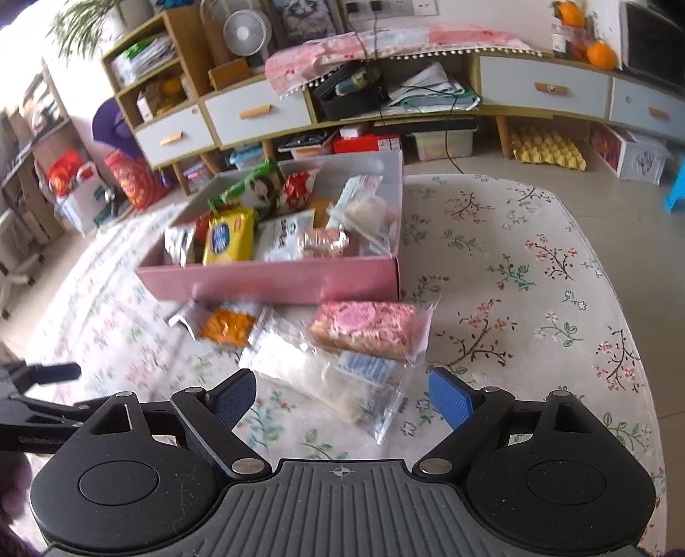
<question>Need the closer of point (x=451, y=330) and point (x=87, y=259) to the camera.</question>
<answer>point (x=451, y=330)</answer>
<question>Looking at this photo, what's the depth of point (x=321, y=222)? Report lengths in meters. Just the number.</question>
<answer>0.306</answer>
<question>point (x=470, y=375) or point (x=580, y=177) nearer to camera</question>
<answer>point (x=470, y=375)</answer>
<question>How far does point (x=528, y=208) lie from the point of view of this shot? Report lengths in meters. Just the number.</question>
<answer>0.293</answer>
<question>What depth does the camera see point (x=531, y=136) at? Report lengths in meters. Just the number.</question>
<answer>0.933</answer>
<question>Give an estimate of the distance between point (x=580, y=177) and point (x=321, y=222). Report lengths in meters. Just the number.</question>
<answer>1.022</answer>
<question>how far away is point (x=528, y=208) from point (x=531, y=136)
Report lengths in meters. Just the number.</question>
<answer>0.956</answer>
